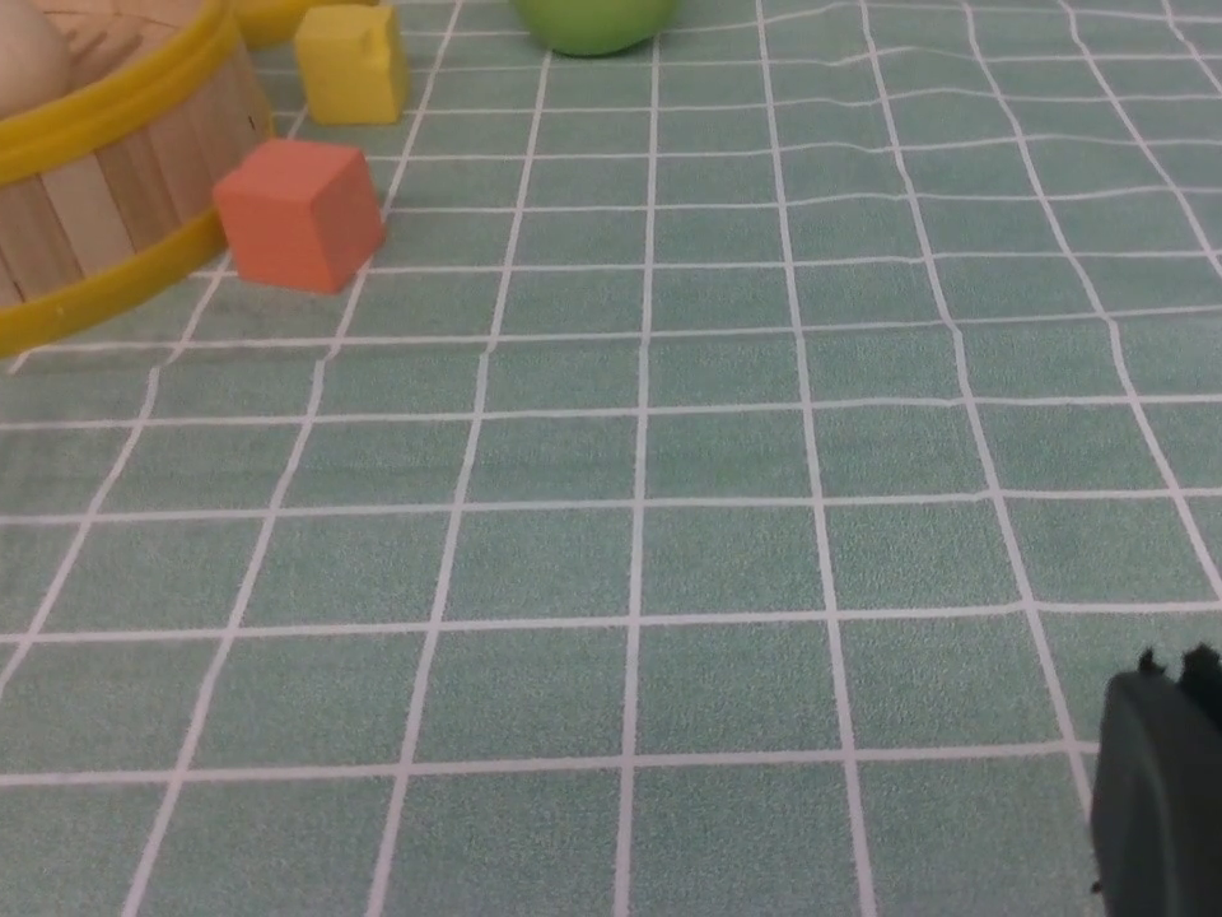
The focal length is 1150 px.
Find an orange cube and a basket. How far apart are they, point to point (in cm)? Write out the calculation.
Orange cube: pixel (295, 201), depth ~ 36.3 cm
Basket: pixel (47, 212), depth ~ 34.8 cm
Offset across the image ~ 6.9 cm
Depth offset = 36.3 - 34.8 = 1.5 cm
Straight-line distance = sqrt(offset across the image**2 + depth offset**2) = sqrt(6.9**2 + 1.5**2) = 7.1 cm
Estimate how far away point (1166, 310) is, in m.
0.352
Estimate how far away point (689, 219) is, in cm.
39.8
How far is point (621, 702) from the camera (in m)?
0.254
